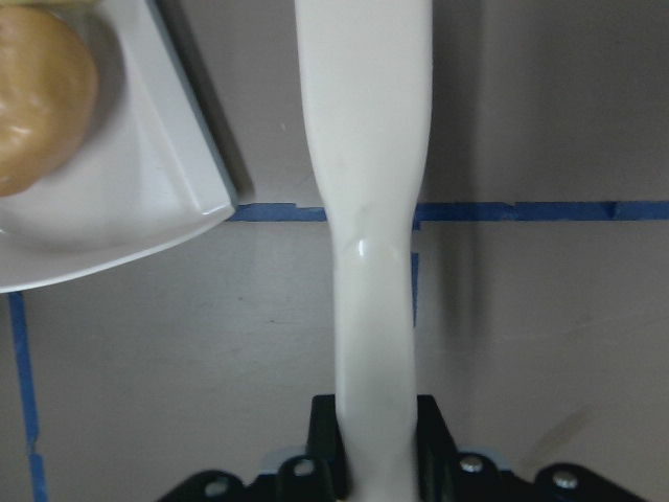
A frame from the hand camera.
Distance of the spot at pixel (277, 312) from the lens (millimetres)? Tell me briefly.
278 millimeters or so.
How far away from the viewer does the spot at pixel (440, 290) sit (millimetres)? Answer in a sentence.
The camera is 269 millimeters from the spot at pixel (440, 290).
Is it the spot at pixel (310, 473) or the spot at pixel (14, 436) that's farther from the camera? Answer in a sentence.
The spot at pixel (14, 436) is the more distant one.
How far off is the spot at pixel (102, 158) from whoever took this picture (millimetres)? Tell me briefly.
267 millimeters from the camera.
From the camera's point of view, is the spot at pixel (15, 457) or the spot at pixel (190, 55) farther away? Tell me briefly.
Looks like the spot at pixel (15, 457).
